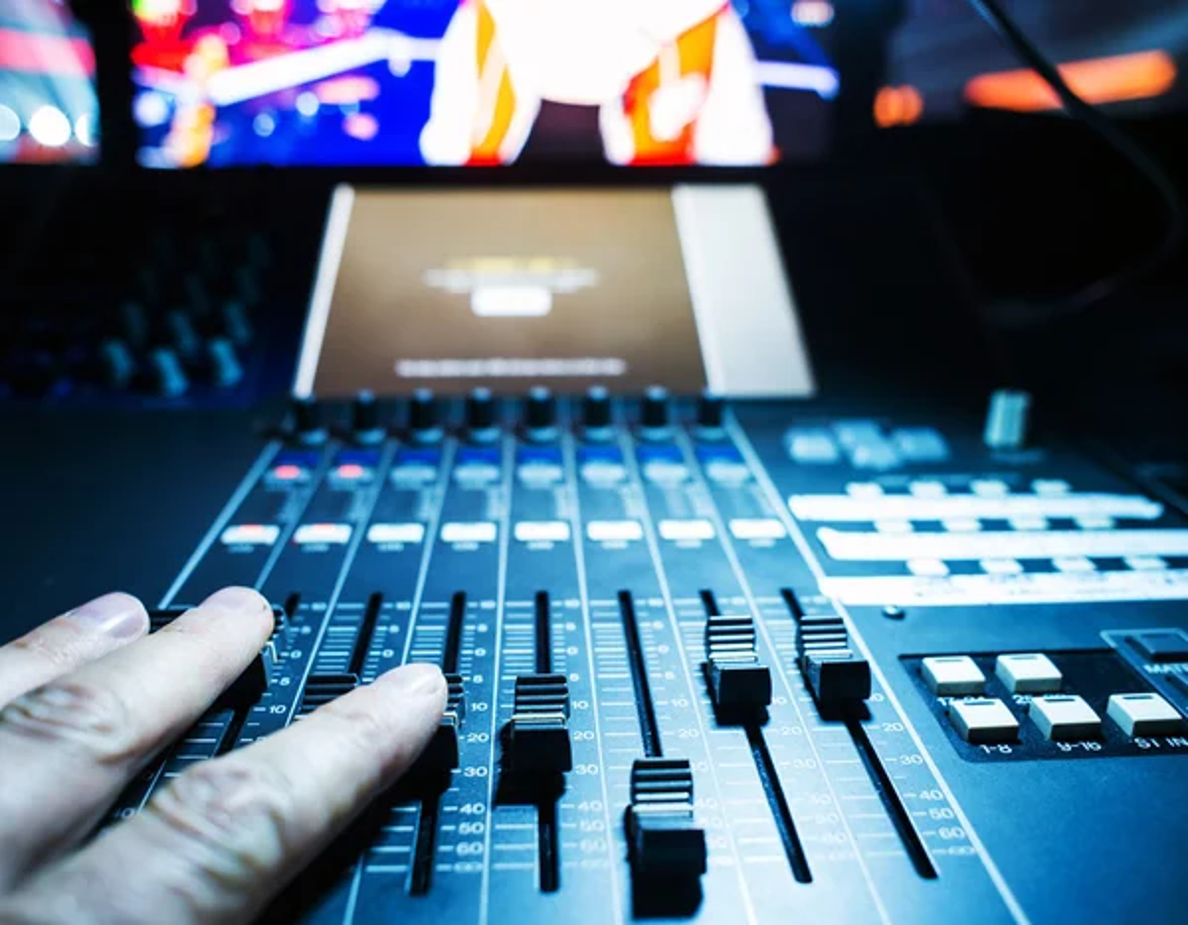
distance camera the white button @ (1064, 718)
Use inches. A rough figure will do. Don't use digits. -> Ten inches
